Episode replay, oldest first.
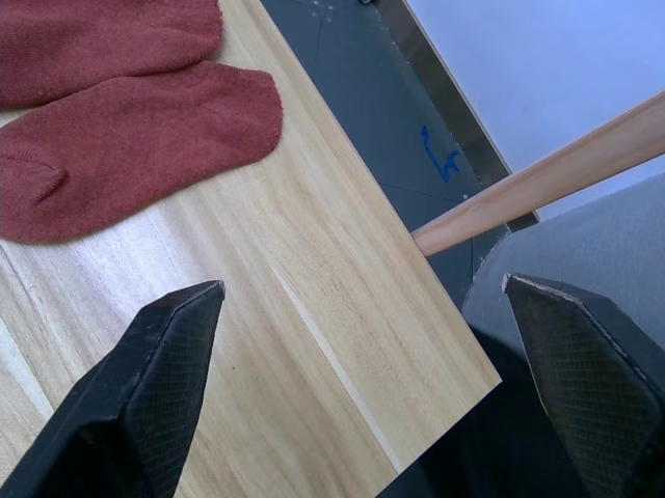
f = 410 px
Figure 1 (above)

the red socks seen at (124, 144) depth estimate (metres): 0.22
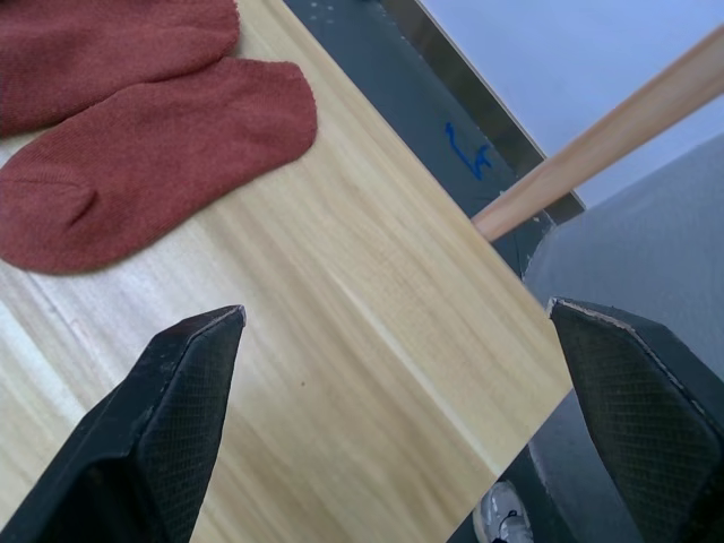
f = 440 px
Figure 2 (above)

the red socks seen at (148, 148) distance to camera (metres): 0.22
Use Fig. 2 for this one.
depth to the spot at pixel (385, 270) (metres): 0.23
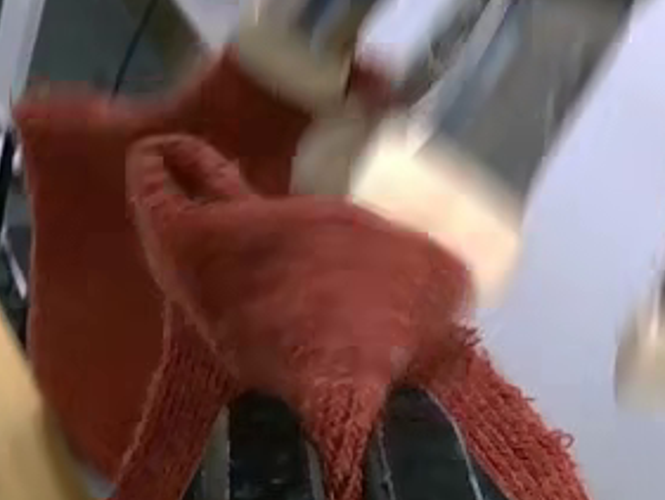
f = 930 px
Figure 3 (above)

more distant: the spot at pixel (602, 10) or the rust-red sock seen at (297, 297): spot at pixel (602, 10)
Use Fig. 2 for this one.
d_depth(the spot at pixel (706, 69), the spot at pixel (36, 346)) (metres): 0.09
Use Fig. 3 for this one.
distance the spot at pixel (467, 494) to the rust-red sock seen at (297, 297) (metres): 0.03
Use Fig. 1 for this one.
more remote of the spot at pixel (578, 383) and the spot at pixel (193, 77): spot at pixel (193, 77)
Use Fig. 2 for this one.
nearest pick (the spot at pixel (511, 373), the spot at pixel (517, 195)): spot at pixel (511, 373)
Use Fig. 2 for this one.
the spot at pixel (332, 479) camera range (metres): 0.19
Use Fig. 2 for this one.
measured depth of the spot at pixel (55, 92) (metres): 0.21
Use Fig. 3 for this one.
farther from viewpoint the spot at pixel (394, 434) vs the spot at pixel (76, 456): spot at pixel (76, 456)
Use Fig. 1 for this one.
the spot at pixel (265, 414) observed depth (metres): 0.20
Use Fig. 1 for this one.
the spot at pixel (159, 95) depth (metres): 0.23
